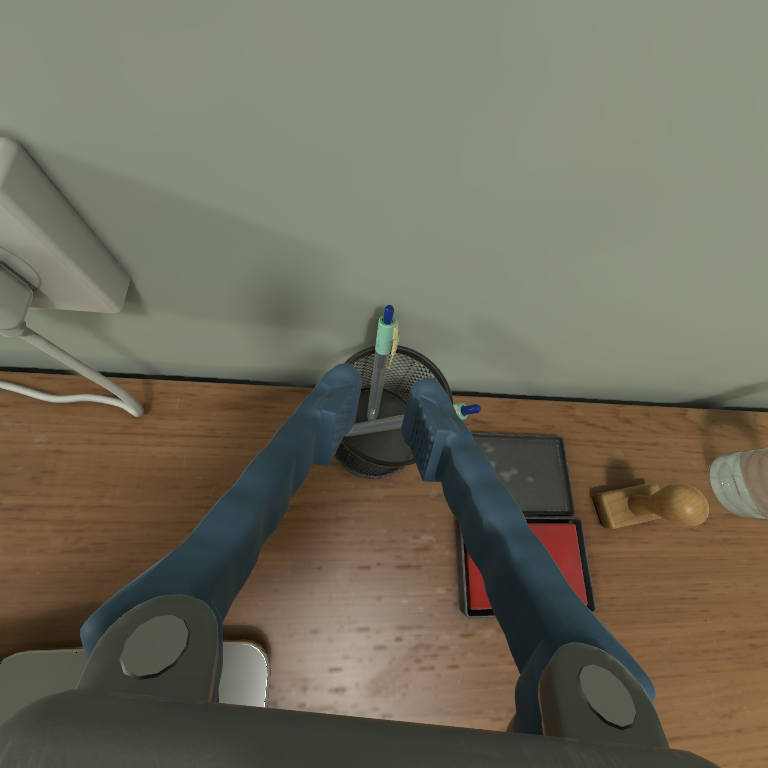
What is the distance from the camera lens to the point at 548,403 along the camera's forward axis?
1.203ft

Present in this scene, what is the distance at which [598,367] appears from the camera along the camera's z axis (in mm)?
328

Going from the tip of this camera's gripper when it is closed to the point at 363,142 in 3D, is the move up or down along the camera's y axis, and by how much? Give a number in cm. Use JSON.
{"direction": "up", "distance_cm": 9.3}

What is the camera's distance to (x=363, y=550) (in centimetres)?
29.7

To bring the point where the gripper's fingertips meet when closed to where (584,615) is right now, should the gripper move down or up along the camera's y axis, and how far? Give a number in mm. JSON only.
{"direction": "down", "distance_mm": 42}

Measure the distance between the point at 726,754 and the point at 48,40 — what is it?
0.563 metres

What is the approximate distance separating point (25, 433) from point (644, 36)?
417 millimetres

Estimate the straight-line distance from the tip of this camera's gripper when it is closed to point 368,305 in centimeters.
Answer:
8.0

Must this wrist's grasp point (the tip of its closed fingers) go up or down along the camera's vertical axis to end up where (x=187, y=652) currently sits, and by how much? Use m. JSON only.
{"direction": "down", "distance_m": 0.034}

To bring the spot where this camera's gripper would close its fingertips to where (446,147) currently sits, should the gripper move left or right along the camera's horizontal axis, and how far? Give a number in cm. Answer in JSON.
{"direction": "right", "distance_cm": 2.3}

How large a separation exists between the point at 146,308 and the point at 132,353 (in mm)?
91

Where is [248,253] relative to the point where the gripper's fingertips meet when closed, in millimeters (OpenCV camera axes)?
(-67, -74, 8)

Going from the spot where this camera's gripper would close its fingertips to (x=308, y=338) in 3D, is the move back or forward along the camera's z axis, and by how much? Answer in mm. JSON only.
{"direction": "forward", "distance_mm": 99}

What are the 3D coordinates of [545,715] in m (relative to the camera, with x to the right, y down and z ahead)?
(0.028, 0.058, 0.064)

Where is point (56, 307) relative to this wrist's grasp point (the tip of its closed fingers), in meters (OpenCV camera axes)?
(-0.167, -0.048, 0.013)

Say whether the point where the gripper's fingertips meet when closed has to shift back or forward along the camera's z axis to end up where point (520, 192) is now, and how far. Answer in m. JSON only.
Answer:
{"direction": "back", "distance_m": 0.028}

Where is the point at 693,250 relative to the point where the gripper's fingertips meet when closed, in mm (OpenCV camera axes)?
(153, -74, 5)

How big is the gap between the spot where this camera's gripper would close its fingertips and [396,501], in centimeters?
16.5

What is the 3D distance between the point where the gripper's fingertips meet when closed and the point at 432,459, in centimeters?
4.4

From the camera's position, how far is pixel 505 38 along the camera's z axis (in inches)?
3.96
